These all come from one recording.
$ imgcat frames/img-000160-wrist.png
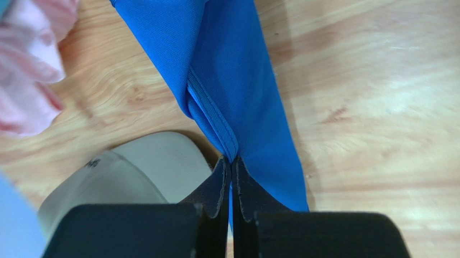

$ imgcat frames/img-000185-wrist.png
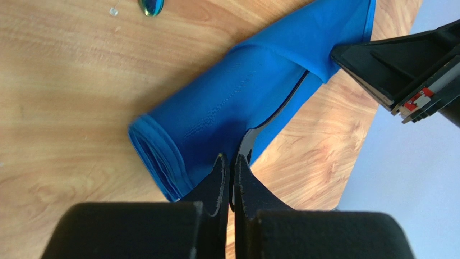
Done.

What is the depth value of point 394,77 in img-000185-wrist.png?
The photo places point 394,77 in img-000185-wrist.png at a depth of 20.4 cm.
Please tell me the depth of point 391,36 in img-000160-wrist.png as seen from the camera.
The camera sees point 391,36 in img-000160-wrist.png at a depth of 15.4 cm.
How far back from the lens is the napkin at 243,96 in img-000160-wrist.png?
The z-distance from the camera to the napkin at 243,96 in img-000160-wrist.png is 13.2 cm.
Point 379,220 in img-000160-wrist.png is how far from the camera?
Point 379,220 in img-000160-wrist.png has a depth from the camera of 3.2 cm.
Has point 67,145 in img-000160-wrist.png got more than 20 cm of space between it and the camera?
Yes.
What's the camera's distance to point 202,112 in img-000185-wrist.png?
Point 202,112 in img-000185-wrist.png lies at roughly 13.4 cm from the camera.
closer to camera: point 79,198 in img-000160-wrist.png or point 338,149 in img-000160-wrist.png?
Of point 79,198 in img-000160-wrist.png and point 338,149 in img-000160-wrist.png, the camera is closer to point 338,149 in img-000160-wrist.png.
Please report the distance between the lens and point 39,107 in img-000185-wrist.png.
Seen from the camera, point 39,107 in img-000185-wrist.png lies at a depth of 9.2 cm.
